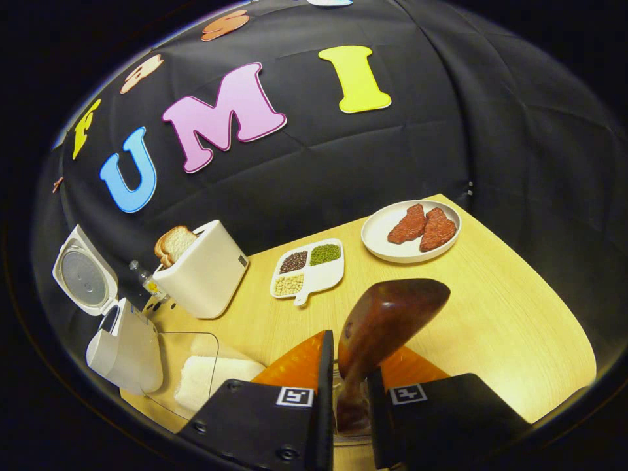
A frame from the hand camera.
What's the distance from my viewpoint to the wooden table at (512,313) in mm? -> From the lens, the wooden table at (512,313) is about 147 millimeters away.
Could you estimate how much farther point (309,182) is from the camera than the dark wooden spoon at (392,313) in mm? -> With the dark wooden spoon at (392,313) set to zero depth, point (309,182) sits at 523 millimeters.
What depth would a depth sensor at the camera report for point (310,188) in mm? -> Measured from the camera, point (310,188) is 590 millimeters away.
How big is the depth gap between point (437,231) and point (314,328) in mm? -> Relative to point (314,328), point (437,231) is further back by 44 millimeters.
